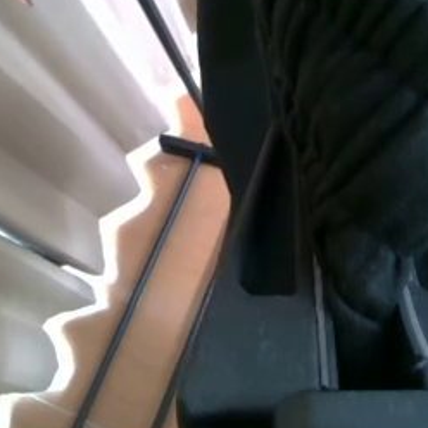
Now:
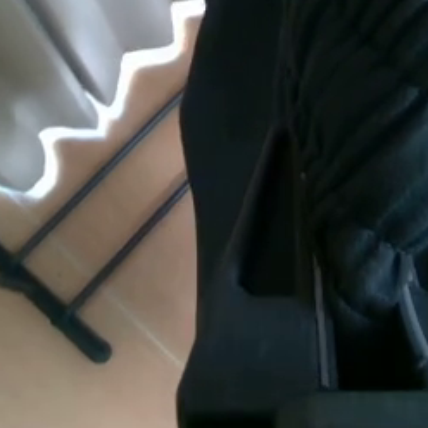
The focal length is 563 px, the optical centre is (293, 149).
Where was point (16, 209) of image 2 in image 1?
[44, 408]
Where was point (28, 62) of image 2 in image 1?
[7, 269]
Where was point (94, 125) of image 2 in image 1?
[92, 299]
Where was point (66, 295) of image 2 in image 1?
out of view
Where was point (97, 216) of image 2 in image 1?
[126, 384]
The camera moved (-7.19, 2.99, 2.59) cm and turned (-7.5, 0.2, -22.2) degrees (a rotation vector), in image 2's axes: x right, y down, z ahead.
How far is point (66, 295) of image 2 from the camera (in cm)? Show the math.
In image 1: out of view, so can't triangulate
Estimated depth ≈ 117.3 cm
